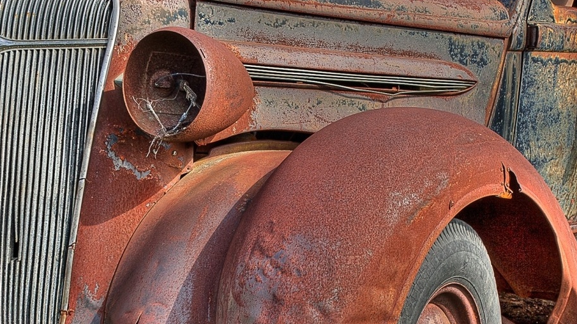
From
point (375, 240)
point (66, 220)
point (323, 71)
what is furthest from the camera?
point (323, 71)

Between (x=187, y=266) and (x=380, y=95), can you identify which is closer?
(x=187, y=266)

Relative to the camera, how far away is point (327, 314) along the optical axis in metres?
1.69

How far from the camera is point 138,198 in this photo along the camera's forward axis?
212 centimetres

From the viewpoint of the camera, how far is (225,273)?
181 cm

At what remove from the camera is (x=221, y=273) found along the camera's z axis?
1871mm

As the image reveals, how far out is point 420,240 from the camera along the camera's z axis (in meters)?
1.84

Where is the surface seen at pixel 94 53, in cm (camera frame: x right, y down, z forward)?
(-52, -29, 215)

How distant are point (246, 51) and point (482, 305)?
986 millimetres

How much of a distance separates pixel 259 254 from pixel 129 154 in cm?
56

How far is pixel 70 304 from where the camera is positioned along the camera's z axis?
2035 millimetres

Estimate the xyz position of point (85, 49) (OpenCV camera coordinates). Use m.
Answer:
(-0.55, -0.30, 2.16)

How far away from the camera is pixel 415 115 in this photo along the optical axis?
2152mm

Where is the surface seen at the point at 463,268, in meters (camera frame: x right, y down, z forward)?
(0.46, 0.28, 2.12)

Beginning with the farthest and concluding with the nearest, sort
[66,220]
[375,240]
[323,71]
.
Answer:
1. [323,71]
2. [66,220]
3. [375,240]

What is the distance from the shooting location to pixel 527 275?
96.7 inches

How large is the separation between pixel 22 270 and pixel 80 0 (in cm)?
75

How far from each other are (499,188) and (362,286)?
1.90 feet

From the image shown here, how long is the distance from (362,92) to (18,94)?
3.46ft

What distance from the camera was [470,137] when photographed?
2.11 m

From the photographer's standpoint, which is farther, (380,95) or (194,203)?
(380,95)

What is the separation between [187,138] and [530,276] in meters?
1.14
